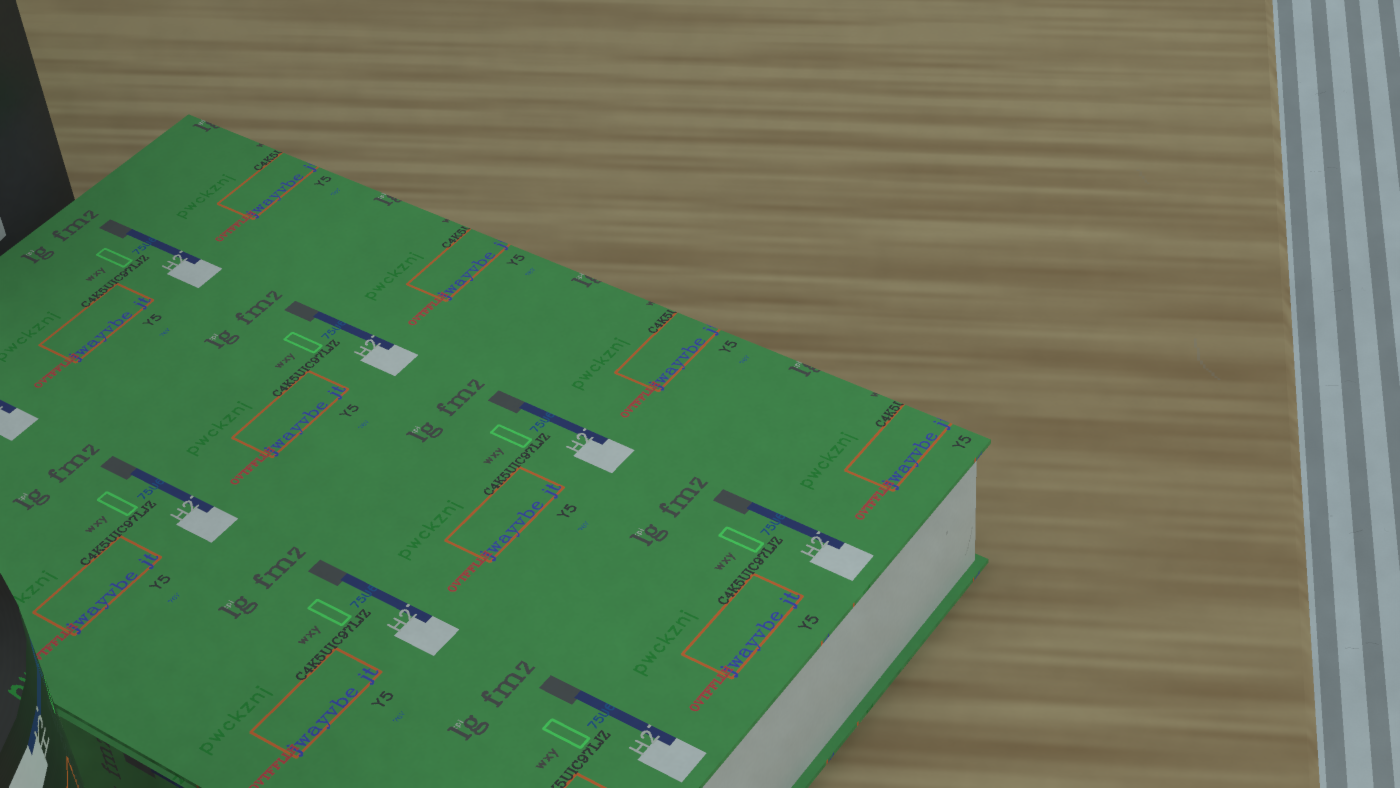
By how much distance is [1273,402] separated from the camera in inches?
19.24

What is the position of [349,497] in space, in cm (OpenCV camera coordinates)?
(-6.2, 1.8, 44.0)

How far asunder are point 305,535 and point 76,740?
5.3cm

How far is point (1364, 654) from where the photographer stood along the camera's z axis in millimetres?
1349

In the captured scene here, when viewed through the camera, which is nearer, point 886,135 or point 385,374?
point 385,374

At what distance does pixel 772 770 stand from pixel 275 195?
0.169 m

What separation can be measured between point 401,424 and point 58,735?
5.80 inches

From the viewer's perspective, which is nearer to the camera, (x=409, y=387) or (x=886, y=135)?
(x=409, y=387)

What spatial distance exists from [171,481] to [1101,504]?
173 mm

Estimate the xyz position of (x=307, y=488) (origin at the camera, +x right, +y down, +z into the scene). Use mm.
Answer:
(-70, 17, 442)

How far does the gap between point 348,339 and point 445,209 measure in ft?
0.283

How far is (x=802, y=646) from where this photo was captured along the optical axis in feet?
1.335

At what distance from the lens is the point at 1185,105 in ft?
1.843

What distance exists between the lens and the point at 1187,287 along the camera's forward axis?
51.6 centimetres

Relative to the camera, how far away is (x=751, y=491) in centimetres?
43.4

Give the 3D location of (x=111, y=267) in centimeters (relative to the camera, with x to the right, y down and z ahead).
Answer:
(-11.6, -2.5, 49.2)

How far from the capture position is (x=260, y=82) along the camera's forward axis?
0.592m

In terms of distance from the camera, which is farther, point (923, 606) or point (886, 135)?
point (886, 135)

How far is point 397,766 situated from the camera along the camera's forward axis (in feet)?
1.292

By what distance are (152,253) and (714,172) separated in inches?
5.09

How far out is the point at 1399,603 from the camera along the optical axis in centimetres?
137.5
